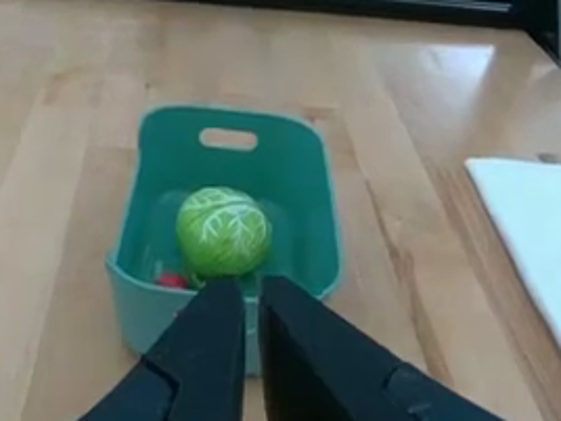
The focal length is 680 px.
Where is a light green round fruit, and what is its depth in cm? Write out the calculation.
Position in the image: (222, 227)
Endpoints: (176, 232), (271, 232)
Span in the image = 271 - 176 = 95 px
Physical span ≈ 4.7 cm
Distance from the camera = focal length * physical span / span in the image = 680 * 4.7 / 95 = 33.6 cm
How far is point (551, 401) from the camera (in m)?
0.308
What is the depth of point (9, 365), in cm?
30.3
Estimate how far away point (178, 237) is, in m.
0.350
